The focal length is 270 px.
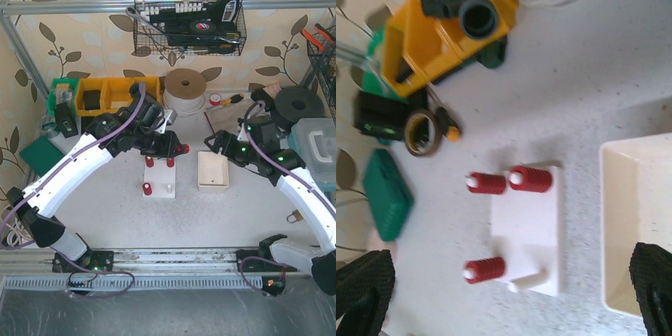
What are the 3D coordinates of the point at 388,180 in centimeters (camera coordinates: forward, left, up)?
(63.0, 26.8, -2.8)

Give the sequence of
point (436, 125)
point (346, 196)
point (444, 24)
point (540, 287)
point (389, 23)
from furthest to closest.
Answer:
point (346, 196) > point (389, 23) > point (436, 125) > point (444, 24) > point (540, 287)

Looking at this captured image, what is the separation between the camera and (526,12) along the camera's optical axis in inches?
16.92

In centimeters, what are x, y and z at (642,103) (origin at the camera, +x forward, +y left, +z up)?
(29.4, -15.2, 7.1)

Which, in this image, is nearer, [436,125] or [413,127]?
[436,125]

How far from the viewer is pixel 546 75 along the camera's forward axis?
0.39 metres

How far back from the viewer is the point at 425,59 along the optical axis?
21.92 inches

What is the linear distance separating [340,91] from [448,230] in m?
0.52

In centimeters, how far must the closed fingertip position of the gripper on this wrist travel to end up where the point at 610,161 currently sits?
18.7

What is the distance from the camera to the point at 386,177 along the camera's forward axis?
0.64 m

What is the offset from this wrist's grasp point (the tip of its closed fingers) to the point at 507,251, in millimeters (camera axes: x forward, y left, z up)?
(295, -5, -86)

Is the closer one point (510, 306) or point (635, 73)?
point (635, 73)

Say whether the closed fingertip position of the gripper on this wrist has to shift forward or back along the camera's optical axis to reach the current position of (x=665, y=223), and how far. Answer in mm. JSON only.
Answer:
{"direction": "forward", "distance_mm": 169}

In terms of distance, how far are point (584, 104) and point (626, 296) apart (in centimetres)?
22.2

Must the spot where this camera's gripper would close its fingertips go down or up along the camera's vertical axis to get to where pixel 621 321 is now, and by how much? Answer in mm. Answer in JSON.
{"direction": "down", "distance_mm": 128}

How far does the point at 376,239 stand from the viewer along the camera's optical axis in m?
0.66

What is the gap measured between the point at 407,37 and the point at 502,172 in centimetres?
35.2

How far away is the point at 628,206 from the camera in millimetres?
272

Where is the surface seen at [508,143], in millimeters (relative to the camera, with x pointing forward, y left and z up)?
(430, -7, 38)

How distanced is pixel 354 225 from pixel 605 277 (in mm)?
703

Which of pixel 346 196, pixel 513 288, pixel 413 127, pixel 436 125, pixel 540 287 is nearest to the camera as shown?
pixel 513 288

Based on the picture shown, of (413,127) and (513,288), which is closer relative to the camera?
(513,288)

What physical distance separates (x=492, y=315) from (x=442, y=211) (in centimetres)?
21.3

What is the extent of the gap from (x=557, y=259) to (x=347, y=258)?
0.62 metres

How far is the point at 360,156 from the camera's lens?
75.6cm

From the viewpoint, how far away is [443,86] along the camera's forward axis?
22.85 inches

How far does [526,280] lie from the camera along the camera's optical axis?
0.32 metres
